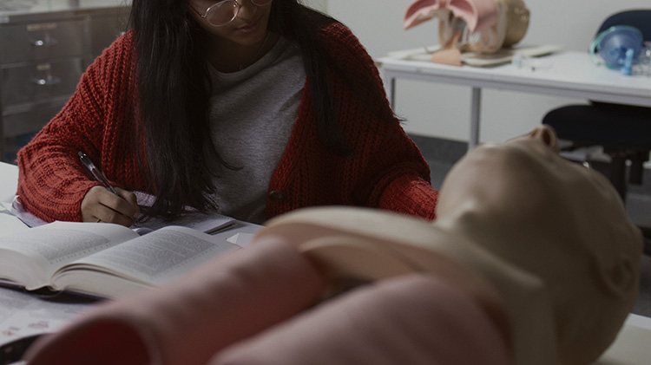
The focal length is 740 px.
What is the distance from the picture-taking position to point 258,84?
1.36m

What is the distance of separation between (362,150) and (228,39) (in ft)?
1.03

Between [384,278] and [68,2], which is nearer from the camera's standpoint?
[384,278]

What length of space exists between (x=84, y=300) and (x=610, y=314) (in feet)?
1.90

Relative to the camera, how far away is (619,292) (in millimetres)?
571

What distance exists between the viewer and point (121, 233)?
1.01 m

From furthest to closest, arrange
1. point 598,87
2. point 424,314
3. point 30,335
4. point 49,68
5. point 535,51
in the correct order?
point 49,68, point 535,51, point 598,87, point 30,335, point 424,314

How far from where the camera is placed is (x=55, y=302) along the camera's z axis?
0.85 metres

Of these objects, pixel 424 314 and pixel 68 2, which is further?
pixel 68 2

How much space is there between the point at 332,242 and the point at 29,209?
921mm

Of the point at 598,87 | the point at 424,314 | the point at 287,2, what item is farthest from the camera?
the point at 598,87

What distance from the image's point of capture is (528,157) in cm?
55

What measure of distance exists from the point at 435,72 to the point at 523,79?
0.33 meters

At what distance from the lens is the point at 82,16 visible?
3508mm

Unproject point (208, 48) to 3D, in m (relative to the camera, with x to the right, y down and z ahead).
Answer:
(-0.22, -0.25, 1.37)

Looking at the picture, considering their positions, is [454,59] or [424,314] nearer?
[424,314]

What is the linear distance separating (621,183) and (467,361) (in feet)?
8.63

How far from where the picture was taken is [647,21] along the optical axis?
2871 millimetres

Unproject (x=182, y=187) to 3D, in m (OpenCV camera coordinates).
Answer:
(-0.24, 0.01, 1.24)

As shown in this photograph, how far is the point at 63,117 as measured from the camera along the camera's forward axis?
1378 mm

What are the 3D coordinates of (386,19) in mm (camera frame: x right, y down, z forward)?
(334, -891, 4035)

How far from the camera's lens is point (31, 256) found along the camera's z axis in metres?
0.88

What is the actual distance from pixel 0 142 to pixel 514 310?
3.21 m
